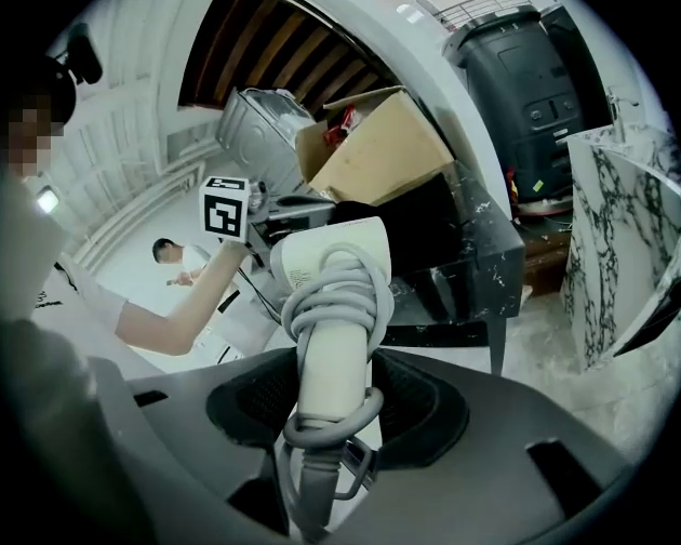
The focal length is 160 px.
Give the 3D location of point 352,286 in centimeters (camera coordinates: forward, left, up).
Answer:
(9.7, -0.7, -0.8)

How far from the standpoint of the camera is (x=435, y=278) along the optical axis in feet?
0.699

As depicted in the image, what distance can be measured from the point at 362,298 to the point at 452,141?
1.214 m

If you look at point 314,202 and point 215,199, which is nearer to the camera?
point 215,199

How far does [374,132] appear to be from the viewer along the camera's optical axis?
1.438ft

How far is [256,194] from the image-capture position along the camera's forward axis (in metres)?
0.213

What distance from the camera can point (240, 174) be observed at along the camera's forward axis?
7.726ft

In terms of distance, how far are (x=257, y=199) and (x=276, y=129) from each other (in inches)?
39.80

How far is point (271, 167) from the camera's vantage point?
0.975 metres

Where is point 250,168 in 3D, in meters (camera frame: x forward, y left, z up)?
(1.026, 0.689, 0.798)

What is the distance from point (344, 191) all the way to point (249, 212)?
571mm

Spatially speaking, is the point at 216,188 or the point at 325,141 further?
the point at 325,141

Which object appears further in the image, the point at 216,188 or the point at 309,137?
the point at 309,137

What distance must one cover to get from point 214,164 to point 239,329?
9.041ft

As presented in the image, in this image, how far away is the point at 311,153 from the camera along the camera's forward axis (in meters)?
0.704

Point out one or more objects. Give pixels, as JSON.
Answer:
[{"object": "white hair dryer", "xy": [333, 267]}]

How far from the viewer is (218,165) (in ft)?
6.847

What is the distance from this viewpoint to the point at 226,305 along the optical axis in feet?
3.930
